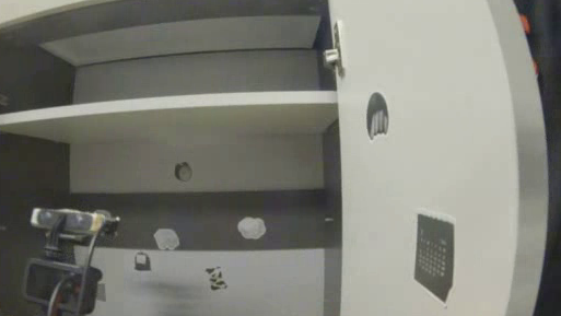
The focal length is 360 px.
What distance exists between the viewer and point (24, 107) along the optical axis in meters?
0.453

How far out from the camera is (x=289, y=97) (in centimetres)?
36.9

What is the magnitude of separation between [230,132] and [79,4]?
33.0 centimetres

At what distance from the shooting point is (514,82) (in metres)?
0.097

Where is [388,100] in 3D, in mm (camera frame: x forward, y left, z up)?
(215, -69, 42)

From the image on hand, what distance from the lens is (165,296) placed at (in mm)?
594

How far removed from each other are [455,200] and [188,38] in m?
0.532

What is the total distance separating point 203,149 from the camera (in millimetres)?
628

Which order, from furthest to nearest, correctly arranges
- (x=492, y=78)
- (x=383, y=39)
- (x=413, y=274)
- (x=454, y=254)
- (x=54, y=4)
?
(x=54, y=4) → (x=383, y=39) → (x=413, y=274) → (x=454, y=254) → (x=492, y=78)

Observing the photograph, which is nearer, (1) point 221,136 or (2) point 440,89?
(2) point 440,89

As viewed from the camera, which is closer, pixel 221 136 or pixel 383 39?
pixel 383 39

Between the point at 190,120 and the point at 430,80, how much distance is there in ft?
1.167

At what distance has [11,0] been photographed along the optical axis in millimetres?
354

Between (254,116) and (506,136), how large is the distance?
1.179ft

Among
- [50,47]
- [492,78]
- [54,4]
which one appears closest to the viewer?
[492,78]

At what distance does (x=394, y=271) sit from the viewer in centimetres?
20.1

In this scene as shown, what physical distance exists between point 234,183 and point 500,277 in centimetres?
54.7

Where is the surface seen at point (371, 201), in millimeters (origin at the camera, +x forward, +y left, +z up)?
(256, -68, -36)

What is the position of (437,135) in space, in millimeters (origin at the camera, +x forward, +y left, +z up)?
(151, -72, 13)

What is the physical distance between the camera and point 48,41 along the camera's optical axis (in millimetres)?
441

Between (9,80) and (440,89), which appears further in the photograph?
(9,80)

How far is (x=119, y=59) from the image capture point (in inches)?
24.20

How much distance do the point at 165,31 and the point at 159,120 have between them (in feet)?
0.607
